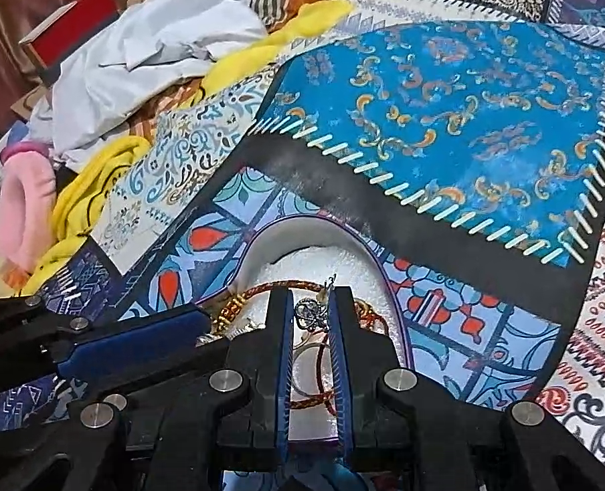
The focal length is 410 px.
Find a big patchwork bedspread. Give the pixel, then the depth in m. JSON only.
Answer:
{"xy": [450, 130], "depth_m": 0.226}

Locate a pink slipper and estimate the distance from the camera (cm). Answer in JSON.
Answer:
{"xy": [25, 205], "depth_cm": 51.1}

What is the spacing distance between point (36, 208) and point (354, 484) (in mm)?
558

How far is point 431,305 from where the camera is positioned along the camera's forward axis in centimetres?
18.0

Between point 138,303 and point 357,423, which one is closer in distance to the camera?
point 357,423

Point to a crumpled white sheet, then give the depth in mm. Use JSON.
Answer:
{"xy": [156, 51], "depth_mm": 604}

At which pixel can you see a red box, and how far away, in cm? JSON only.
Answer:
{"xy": [74, 23], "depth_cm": 85.8}

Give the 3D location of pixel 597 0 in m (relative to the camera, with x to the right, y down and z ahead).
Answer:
(0.384, -0.301, 0.359)

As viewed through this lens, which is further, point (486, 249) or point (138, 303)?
point (138, 303)

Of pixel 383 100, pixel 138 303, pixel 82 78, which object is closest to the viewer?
pixel 138 303

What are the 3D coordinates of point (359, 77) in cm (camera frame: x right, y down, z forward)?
(3.6, -10.6, 24.5)

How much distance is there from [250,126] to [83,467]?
9.60 inches

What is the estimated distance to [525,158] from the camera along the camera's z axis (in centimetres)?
20.0

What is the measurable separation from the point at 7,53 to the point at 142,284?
1.62m

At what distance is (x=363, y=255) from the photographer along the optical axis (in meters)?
0.17

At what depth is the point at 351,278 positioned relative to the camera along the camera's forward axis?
17.1cm

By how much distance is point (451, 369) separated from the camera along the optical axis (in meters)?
0.16

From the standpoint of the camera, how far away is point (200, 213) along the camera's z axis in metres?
0.22

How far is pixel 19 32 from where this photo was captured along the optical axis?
1.18 m

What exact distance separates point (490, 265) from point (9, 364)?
0.20 meters

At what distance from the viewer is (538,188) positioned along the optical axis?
7.55 inches

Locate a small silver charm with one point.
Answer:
[310, 313]
